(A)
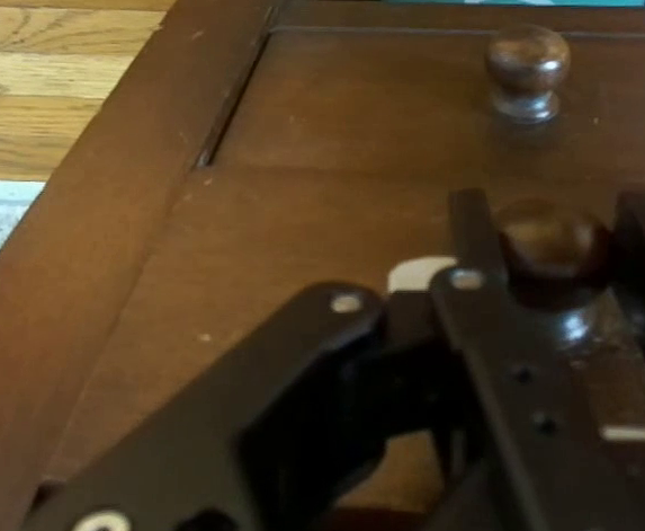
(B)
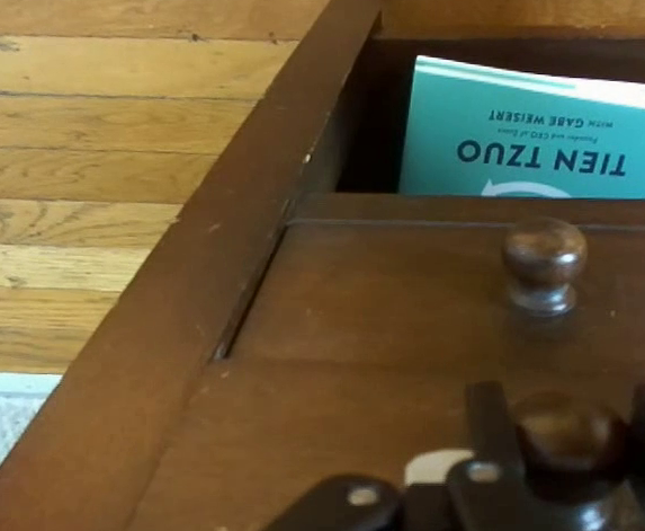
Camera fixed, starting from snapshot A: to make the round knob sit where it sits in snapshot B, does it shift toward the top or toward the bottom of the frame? toward the bottom
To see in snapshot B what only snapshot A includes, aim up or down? down
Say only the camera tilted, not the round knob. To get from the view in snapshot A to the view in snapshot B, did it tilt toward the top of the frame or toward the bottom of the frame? toward the top of the frame
